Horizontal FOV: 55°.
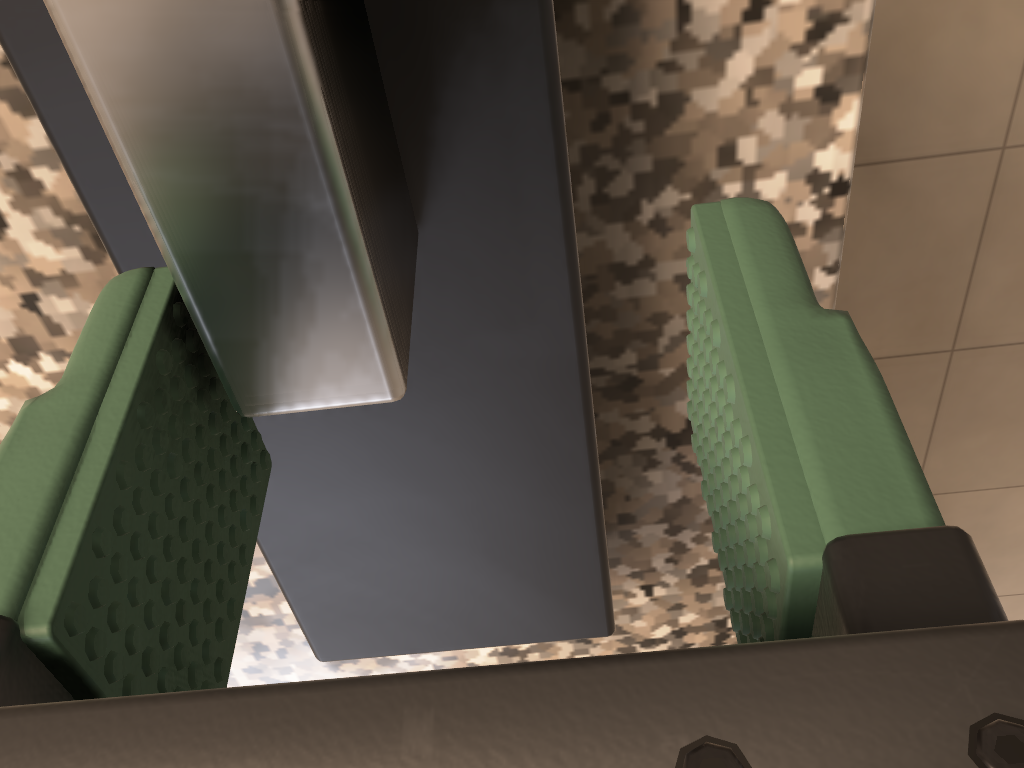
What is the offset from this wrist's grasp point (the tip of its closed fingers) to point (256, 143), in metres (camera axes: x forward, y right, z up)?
(-0.036, -0.017, 0.018)

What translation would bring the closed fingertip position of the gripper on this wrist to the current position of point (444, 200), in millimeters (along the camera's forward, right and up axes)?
(9, -2, 21)

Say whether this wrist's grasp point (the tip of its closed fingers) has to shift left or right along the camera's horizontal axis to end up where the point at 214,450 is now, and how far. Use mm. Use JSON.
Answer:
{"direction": "left", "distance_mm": 30}

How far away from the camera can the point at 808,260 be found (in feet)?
0.60

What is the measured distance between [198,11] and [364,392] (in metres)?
0.05

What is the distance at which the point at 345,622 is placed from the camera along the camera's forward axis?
215 mm

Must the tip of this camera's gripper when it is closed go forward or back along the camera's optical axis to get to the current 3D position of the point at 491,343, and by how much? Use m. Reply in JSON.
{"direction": "forward", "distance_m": 0.028}

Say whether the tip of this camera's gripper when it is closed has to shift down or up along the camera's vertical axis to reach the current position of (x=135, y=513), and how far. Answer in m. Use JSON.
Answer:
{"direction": "down", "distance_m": 0.018}

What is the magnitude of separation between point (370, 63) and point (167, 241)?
0.115 ft

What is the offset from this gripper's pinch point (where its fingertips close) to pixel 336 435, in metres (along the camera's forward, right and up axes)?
(0.042, -0.024, -0.014)

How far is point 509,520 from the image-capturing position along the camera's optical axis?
0.19 m

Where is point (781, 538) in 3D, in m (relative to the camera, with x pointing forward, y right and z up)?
(0.081, 0.022, -0.013)

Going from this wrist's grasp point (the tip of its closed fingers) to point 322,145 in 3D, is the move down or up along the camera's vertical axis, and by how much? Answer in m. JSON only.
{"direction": "up", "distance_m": 0.018}

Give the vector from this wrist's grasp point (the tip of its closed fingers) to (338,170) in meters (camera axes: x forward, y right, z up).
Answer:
(-0.033, -0.010, 0.016)

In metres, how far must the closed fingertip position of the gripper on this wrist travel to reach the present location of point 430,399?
0.04

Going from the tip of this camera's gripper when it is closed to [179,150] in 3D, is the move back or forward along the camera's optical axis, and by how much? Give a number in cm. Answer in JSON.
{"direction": "back", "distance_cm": 3.6}

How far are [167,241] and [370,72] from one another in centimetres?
3.4

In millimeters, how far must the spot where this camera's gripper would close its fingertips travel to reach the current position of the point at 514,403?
39

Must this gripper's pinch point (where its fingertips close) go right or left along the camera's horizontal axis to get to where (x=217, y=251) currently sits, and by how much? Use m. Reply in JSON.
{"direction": "left", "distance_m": 0.024}

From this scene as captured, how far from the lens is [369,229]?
0.11 metres
